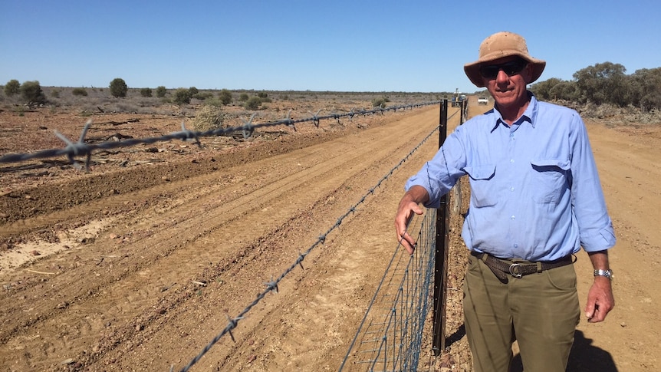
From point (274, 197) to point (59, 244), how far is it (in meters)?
3.83

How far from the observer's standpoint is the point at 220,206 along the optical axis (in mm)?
7941

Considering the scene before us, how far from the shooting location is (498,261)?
2.09 m

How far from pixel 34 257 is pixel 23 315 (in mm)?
1541

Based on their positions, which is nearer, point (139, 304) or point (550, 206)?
point (550, 206)

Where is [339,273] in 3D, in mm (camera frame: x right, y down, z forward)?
(115, 1145, 5406)

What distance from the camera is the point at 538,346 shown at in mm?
2055

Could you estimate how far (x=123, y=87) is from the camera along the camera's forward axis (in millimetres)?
45469

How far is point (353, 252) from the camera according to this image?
6043mm

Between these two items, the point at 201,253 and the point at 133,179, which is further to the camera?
the point at 133,179

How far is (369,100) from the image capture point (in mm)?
79375

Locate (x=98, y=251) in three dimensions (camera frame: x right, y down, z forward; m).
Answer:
(-3.29, 0.93, 5.85)

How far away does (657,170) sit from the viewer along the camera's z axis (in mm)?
11289

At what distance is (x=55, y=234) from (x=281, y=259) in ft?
11.7

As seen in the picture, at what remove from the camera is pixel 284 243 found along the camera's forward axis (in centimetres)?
628

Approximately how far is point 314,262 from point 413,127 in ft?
59.4

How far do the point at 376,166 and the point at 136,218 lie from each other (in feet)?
22.1

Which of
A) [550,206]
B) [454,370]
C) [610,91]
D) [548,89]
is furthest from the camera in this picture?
[548,89]

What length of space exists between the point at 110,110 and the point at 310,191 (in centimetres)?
2270

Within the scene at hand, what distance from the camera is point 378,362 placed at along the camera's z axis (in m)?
3.67

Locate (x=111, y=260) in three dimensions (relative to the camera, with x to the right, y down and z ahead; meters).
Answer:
(-2.97, 1.01, 5.60)

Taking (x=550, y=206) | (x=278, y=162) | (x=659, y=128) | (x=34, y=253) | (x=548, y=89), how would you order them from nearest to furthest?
(x=550, y=206), (x=34, y=253), (x=278, y=162), (x=659, y=128), (x=548, y=89)

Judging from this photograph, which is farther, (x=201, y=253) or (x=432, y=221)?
(x=201, y=253)
